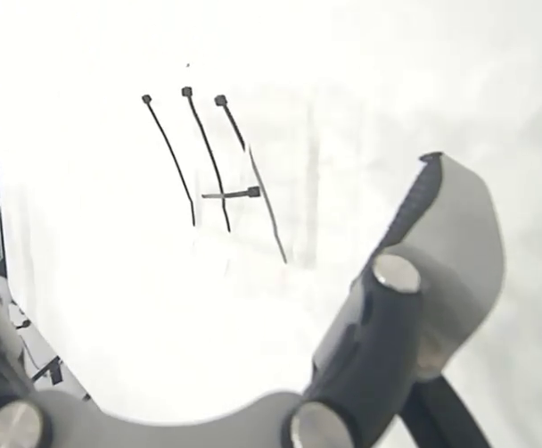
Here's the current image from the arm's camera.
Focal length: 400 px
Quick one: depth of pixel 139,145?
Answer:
12.2 inches from the camera.
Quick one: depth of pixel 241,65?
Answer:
8.5 inches from the camera.
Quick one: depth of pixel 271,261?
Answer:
9.4 inches from the camera.
